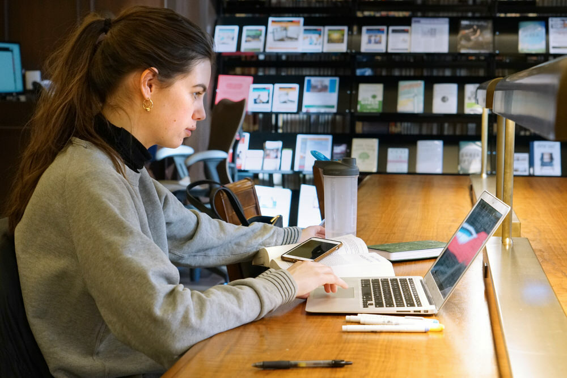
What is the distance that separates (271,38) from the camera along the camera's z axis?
16.9ft

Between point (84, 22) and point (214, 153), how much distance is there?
2621 millimetres

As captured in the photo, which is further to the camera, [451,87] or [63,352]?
[451,87]

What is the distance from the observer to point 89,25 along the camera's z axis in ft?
3.68

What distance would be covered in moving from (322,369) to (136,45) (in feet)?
2.13

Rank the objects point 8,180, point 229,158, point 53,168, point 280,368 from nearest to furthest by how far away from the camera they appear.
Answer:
1. point 280,368
2. point 53,168
3. point 8,180
4. point 229,158

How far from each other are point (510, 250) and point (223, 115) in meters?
3.08

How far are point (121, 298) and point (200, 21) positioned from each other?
4503 mm

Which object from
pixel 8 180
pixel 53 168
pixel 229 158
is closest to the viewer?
pixel 53 168

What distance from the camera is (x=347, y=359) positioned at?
2.75 feet

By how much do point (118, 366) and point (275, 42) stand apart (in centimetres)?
441

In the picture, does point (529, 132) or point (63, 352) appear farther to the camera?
point (529, 132)

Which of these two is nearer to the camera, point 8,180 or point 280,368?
point 280,368

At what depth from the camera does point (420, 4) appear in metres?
5.03

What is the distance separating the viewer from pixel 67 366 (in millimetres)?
1011

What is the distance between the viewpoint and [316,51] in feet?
16.8

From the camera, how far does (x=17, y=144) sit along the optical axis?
4.12 meters

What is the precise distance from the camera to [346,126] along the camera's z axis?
5.36 meters

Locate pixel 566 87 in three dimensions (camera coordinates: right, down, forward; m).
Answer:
(0.20, -0.07, 0.43)

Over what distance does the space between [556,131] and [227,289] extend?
66cm

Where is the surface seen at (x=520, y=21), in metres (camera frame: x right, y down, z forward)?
(1.96, -1.38, 4.99)

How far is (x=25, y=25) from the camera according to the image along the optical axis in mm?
5105

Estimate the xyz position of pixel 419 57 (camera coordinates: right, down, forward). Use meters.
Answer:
(1.17, -1.13, 5.18)
